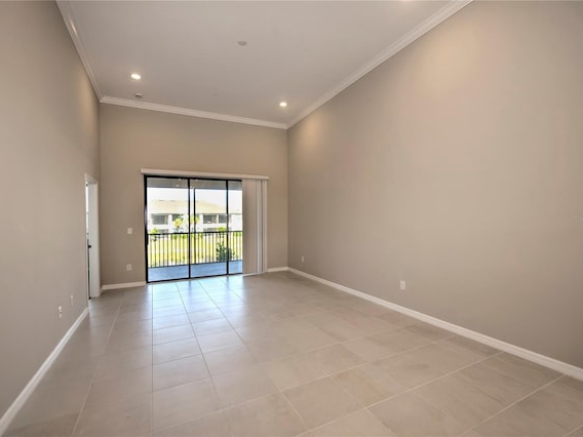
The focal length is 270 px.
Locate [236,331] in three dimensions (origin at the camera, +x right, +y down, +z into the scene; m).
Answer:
(-0.64, 1.31, 3.11)

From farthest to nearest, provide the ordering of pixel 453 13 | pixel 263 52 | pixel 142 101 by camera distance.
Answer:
pixel 142 101 > pixel 263 52 > pixel 453 13

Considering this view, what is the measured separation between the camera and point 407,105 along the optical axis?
3.54 m

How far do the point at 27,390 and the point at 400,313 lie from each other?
382cm

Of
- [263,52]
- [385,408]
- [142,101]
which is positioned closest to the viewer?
[385,408]

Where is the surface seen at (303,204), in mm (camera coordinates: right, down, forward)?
(245, -301, 5941)

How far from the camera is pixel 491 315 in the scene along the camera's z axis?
2763 millimetres

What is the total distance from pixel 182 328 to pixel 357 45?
423 cm

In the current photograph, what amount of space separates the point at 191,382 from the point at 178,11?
12.0 ft

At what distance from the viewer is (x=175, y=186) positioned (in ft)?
18.2

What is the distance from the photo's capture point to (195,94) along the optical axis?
483 cm

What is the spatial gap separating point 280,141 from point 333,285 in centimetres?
361

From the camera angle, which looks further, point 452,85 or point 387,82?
point 387,82

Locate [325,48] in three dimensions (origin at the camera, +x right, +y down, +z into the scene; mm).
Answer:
(452, -2273, 3641)

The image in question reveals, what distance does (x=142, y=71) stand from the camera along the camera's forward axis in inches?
158

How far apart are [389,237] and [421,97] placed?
182cm

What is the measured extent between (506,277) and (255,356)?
8.21 feet

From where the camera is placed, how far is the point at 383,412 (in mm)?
1832

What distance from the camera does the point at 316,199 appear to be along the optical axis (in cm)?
548

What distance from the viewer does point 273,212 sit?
6.43 m

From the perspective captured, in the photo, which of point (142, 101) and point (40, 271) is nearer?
point (40, 271)

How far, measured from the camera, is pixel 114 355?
2554 mm

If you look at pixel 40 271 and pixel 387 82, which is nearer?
pixel 40 271
